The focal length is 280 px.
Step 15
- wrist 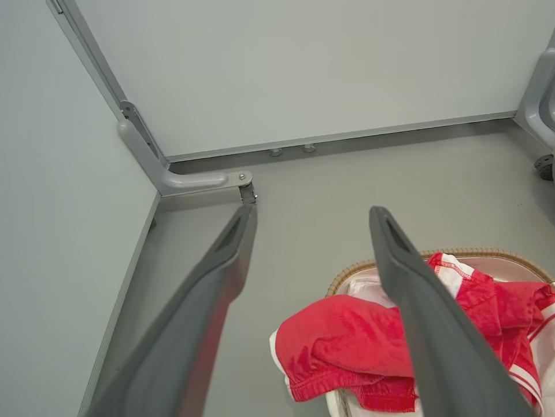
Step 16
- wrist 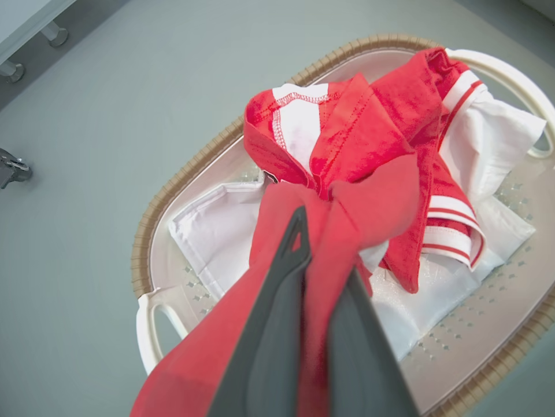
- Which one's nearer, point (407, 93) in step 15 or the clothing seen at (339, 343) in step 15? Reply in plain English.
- That's the clothing seen at (339, 343) in step 15.
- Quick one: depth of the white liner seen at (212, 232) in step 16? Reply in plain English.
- Roughly 254 mm from the viewpoint.
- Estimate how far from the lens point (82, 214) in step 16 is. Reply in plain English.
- About 416 mm.
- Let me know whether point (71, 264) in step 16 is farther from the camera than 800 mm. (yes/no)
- no
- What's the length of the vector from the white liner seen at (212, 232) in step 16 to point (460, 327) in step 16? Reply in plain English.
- About 216 mm, straight-line.
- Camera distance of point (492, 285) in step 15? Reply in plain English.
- 307 mm.
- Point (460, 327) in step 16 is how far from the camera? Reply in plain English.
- 208 mm from the camera.
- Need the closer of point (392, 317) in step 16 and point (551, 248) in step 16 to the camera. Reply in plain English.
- Point (551, 248) in step 16 sits closer.
